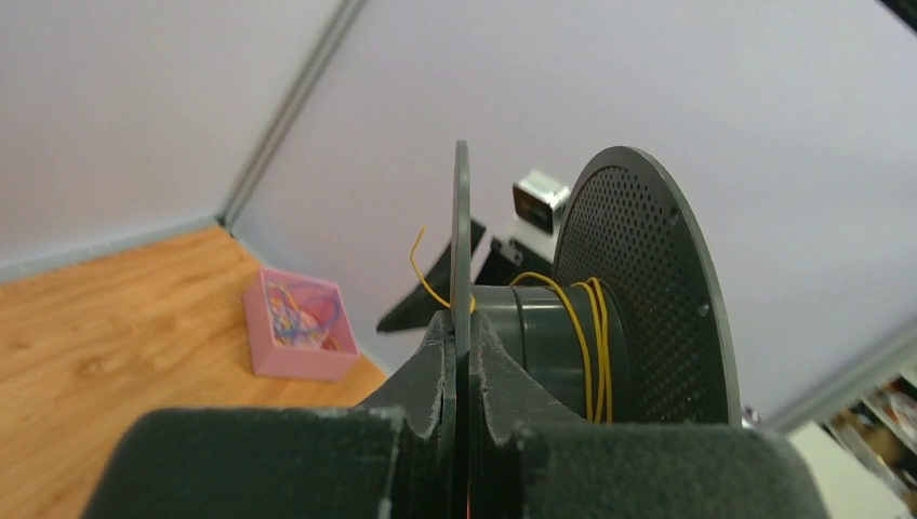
**Question:** width of the pink tray? Report lengths in inches.
**Answer:** ~6.6 inches.

**Question:** Estimate the camera's range to the perforated flange at (632, 243). Report lengths in inches.
**Answer:** ~6.2 inches.

**Question:** For this image, determine the depth of the pink tray. Report lengths in inches.
**Answer:** ~27.8 inches.

